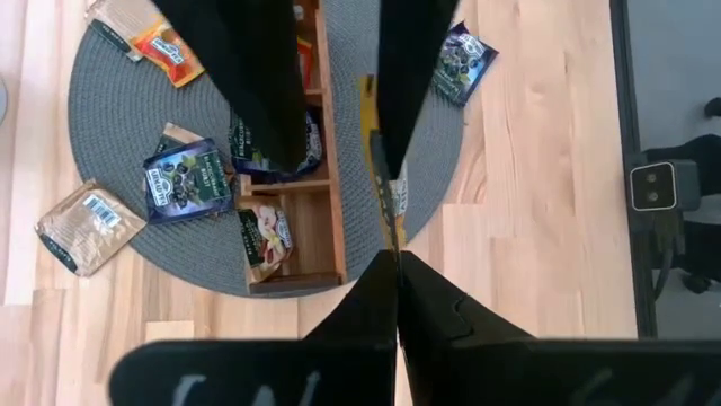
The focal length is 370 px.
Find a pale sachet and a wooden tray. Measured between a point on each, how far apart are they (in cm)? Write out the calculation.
Pale sachet: pixel (90, 226), depth: about 31.7 cm
Wooden tray: pixel (327, 169), depth: about 33.0 cm
Gap across the image: about 21.3 cm
Depth gap = 33.0 - 31.7 = 1.3 cm
Total distance = sqrt(gap across the image^2 + depth gap^2) = sqrt(21.3^2 + 1.3^2) = 21.3 cm
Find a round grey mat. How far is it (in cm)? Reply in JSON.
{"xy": [124, 124], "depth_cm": 33.5}
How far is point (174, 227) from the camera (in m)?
0.329
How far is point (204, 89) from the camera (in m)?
0.345
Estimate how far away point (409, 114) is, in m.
0.072
